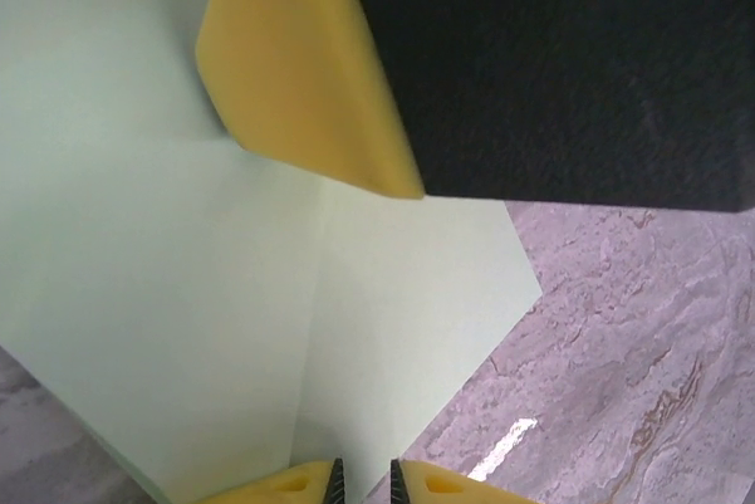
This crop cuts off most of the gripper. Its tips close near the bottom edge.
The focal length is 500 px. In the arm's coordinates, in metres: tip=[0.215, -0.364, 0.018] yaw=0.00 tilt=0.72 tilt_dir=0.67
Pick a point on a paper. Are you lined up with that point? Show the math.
Paper: pixel (225, 307)
Where the gripper would land, going straight down: (350, 478)
Gap right in the picture ≈ -0.025 m
Gap up in the picture ≈ 0.034 m
Picture right, in the arm's axes = (cos(yaw), sin(yaw)) = (cos(0.00), sin(0.00)) = (1.000, 0.000)
Picture up, in the arm's axes = (-sin(yaw), cos(yaw)) = (0.000, 1.000)
Move = gap right × picture right + gap up × picture up = -0.025 × (1.000, 0.000) + 0.034 × (0.000, 1.000) = (-0.025, 0.034) m
Goal = tip + move = (0.215, -0.364) + (-0.025, 0.034) = (0.190, -0.330) m
Length of the move = √((-0.025)² + 0.034²) = 0.042 m
Lined up (within 0.02 m)? 0.042 ≥ 0.02, so no
